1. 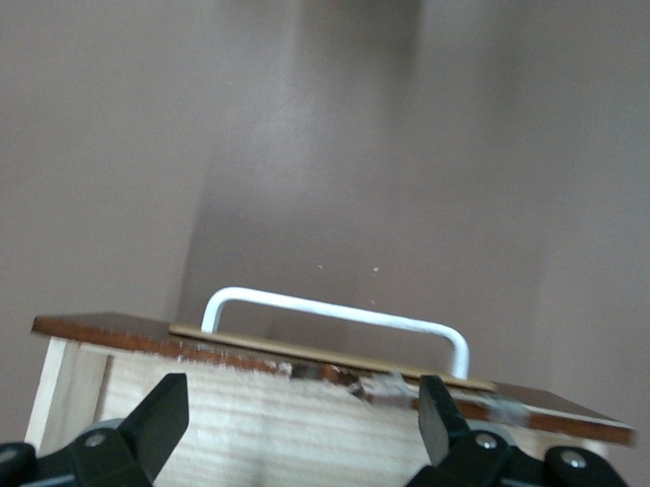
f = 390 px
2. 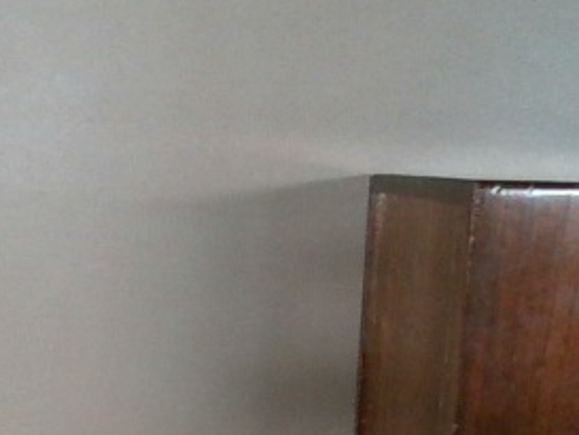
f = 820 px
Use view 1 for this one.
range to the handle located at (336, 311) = 250 millimeters.
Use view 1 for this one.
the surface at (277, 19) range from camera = 405 millimeters.
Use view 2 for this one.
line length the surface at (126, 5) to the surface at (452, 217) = 278 millimeters.
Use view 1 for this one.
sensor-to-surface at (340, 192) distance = 397 millimeters.
